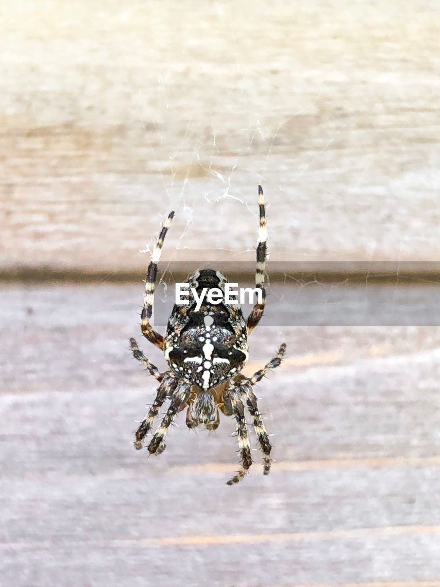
physical length of the spider	3.1 cm
the spider width, estimated	1.5 cm
camera-to-spider distance	5.4 cm
